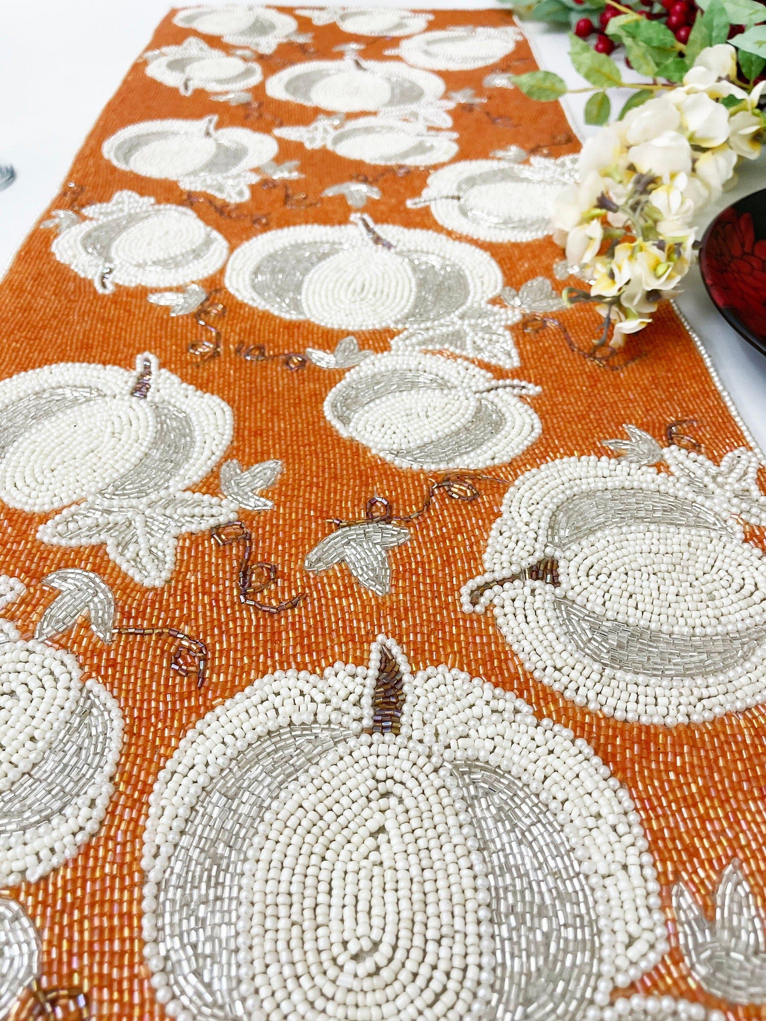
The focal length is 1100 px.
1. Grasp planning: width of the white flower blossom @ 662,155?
0.038 metres.
